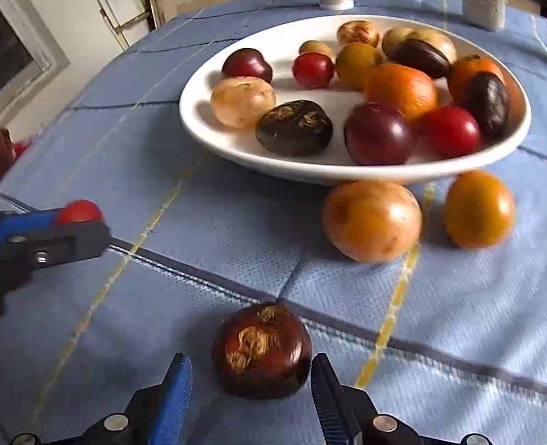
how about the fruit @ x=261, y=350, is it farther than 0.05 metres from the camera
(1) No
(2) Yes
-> 2
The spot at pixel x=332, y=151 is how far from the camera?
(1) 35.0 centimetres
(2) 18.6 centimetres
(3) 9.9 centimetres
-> 2
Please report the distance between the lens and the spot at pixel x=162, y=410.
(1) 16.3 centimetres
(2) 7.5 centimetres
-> 2
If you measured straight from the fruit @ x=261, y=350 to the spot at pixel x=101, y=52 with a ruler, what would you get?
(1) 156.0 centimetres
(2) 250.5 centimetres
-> 1
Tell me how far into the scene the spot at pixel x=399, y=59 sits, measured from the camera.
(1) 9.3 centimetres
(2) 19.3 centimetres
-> 2
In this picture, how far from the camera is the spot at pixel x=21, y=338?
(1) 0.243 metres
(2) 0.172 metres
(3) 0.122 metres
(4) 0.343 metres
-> 2
